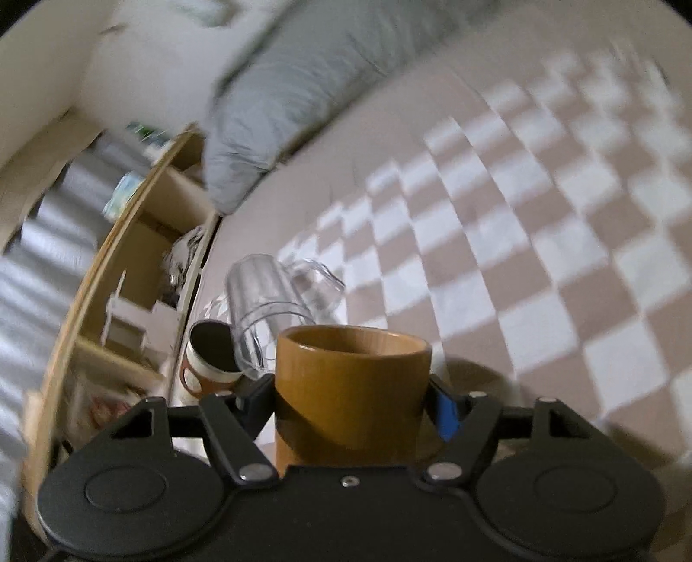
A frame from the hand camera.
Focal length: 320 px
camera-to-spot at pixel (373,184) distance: 33.8 centimeters
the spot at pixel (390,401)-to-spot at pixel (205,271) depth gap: 77.2 centimeters
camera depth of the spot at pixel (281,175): 84.5 centimeters
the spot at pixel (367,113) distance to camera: 66.5 centimeters
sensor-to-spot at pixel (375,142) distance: 57.0 centimeters
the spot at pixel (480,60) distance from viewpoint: 44.7 centimeters
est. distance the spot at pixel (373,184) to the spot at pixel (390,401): 28.4 centimeters
